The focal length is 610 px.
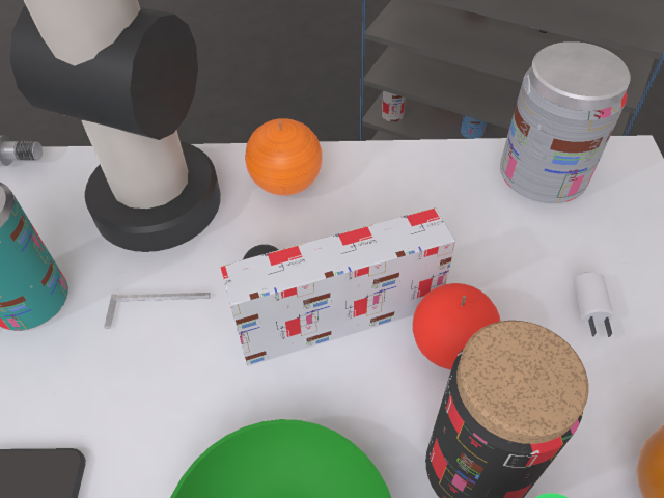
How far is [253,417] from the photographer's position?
18.47 inches

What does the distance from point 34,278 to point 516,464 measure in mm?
380

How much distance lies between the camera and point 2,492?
1.408 feet

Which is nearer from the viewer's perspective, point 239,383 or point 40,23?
point 40,23

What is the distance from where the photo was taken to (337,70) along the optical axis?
87.02 inches

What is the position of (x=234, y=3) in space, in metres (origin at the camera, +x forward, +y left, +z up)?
(2.494, 0.395, 0.998)

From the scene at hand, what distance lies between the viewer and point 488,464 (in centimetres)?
33.9

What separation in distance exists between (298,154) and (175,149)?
4.29 inches

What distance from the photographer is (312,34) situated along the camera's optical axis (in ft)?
7.709

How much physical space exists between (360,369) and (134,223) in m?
0.238

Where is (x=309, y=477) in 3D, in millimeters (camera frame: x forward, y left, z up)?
(432, 16, -161)

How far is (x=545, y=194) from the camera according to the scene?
23.00 inches

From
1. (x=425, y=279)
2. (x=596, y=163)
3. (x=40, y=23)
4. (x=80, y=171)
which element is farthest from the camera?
(x=80, y=171)

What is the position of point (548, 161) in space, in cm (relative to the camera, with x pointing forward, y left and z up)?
(55.4, -19.5, 7.9)

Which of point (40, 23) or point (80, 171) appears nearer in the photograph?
point (40, 23)

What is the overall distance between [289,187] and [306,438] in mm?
241

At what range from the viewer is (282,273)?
439 millimetres

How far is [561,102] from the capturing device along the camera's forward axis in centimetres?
50.9

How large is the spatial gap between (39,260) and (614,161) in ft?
1.819

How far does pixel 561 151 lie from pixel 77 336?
44.7 centimetres

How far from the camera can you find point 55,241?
1.901ft

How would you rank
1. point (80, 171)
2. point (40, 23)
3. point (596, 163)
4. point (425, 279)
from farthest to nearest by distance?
point (80, 171)
point (596, 163)
point (425, 279)
point (40, 23)

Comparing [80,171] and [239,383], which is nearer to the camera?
[239,383]
